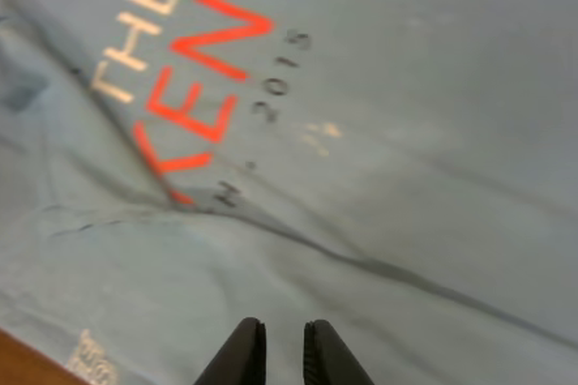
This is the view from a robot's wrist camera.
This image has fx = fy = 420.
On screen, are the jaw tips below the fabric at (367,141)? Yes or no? yes
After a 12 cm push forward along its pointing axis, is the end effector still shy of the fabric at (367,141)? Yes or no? yes
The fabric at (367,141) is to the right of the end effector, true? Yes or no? yes
